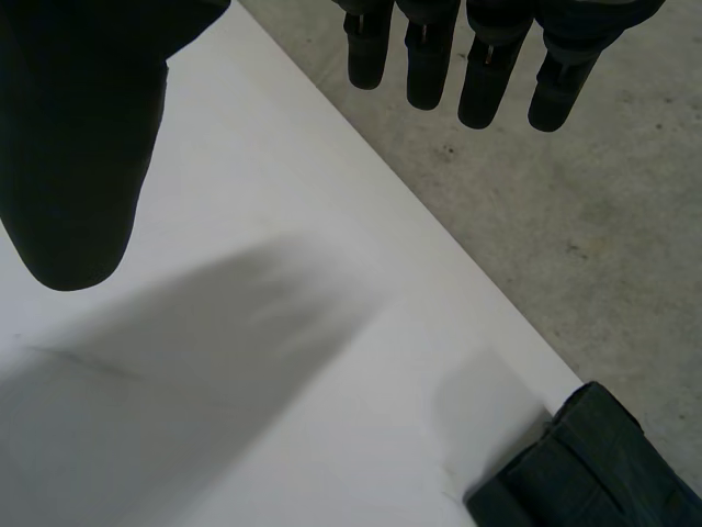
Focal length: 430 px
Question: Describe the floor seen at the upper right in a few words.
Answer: Speckled grey concrete

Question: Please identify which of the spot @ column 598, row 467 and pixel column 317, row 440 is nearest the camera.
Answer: pixel column 317, row 440

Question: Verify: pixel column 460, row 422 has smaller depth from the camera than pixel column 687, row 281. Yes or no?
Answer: yes

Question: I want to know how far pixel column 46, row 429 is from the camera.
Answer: 150 millimeters

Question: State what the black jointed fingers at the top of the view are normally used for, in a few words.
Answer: Gripping and handling objects

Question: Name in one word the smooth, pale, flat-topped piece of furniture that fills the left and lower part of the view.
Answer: Table

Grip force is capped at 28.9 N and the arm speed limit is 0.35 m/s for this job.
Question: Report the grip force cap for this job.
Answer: 28.9 N

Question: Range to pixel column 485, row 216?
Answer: 572 millimeters

